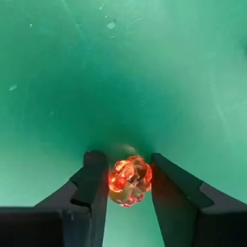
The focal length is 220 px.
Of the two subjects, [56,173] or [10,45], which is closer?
[10,45]

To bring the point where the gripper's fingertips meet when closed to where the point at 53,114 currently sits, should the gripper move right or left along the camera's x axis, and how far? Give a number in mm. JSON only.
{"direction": "left", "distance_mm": 30}

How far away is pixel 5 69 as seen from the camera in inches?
2.91

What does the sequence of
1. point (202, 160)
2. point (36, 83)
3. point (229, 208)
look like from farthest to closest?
1. point (202, 160)
2. point (36, 83)
3. point (229, 208)

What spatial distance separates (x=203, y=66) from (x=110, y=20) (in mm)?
40

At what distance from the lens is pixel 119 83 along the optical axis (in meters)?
0.085

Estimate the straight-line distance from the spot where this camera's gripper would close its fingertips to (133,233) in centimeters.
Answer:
3.6

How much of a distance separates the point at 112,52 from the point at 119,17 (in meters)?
0.012

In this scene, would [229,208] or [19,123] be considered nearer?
[229,208]

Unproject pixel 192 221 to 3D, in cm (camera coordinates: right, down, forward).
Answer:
(1.9, 2.7, 6.2)

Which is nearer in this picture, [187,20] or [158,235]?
[187,20]

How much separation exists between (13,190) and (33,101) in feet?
0.129

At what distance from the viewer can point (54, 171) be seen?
0.298 ft

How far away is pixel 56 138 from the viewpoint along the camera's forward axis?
0.286 feet

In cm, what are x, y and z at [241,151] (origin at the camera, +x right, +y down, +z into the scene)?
(5.3, 1.3, 10.5)

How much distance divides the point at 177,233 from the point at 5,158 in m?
0.069

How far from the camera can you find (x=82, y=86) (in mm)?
82

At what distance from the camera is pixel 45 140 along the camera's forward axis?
86mm

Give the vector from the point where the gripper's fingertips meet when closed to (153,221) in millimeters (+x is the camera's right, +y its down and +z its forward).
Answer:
(12, 30, 2)

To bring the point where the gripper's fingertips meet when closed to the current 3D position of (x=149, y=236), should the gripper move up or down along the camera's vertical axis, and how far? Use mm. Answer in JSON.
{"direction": "down", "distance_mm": 39}

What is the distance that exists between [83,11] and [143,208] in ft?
0.289

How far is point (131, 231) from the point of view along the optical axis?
110 mm

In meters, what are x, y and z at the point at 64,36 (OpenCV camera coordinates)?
(-0.020, -0.030, 0.075)

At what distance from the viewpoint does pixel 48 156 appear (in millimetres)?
89

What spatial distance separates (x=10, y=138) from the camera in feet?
0.273

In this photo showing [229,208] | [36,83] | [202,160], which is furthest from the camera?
[202,160]
